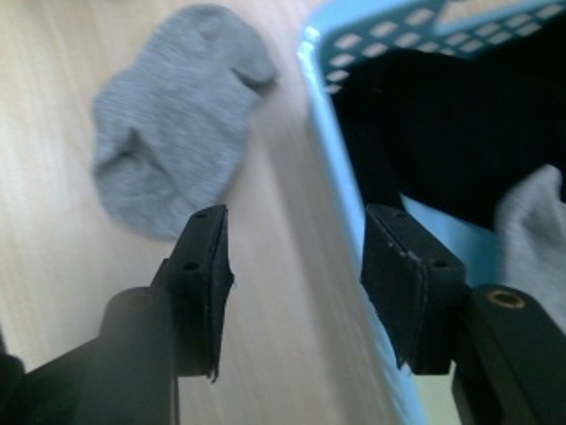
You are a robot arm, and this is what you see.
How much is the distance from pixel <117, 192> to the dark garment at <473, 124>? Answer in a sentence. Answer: Taking depth into account, pixel <117, 192> and the dark garment at <473, 124> are 19.9 centimeters apart.
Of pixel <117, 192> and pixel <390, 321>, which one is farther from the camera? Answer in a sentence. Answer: Of pixel <390, 321> and pixel <117, 192>, the one sitting further away is pixel <117, 192>.
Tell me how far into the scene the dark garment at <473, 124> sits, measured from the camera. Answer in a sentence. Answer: The distance from the camera to the dark garment at <473, 124> is 21.1 centimeters.
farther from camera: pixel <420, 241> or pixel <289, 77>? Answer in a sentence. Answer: In terms of distance to the camera, between pixel <420, 241> and pixel <289, 77> the larger belongs to pixel <289, 77>.
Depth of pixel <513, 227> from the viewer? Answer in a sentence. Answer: By my estimate, pixel <513, 227> is 18.9 centimeters from the camera.
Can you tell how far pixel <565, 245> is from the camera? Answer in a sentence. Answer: In this image, the depth of pixel <565, 245> is roughly 19.1 centimeters.
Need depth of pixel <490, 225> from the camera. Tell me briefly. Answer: Along the camera's viewing axis, pixel <490, 225> is 21.6 centimeters out.
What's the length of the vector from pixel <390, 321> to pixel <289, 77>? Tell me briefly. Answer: The distance separating pixel <390, 321> and pixel <289, 77> is roughly 17.3 centimeters.
